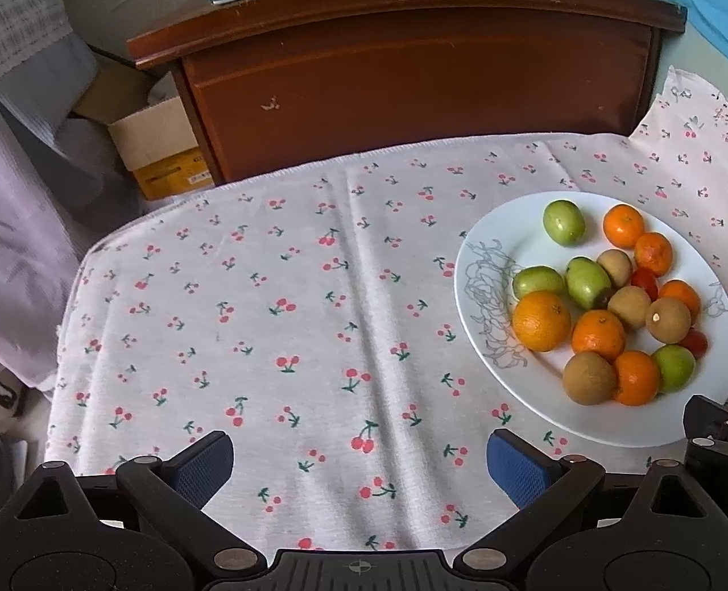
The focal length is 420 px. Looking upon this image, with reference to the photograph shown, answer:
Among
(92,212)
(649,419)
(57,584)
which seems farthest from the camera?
(92,212)

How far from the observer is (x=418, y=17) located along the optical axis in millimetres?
282

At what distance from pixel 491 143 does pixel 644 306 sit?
0.728 feet

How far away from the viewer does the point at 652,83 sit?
33.2cm

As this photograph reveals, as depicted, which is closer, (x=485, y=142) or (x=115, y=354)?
(x=115, y=354)

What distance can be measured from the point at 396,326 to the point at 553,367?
9.7 cm

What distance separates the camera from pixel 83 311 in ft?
0.992

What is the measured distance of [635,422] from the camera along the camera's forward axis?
0.185 meters

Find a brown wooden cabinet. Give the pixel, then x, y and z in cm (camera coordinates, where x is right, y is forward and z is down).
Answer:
(417, 71), at (4.5, 32.2, -19.1)

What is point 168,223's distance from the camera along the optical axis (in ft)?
1.168

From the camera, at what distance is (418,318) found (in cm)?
26.0

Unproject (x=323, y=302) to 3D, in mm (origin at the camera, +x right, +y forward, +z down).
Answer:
(-26, 278, 5)

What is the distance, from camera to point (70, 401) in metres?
0.246

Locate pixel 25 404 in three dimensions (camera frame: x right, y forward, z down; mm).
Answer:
(-697, 645, 205)

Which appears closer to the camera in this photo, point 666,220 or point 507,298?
point 507,298

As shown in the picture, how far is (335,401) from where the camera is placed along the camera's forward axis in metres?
0.231

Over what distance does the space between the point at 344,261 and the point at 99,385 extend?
0.648 ft

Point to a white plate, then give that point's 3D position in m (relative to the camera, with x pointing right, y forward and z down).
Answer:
(702, 276), at (0.249, 0.240, -0.021)

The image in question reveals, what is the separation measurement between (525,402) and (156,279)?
0.282 meters
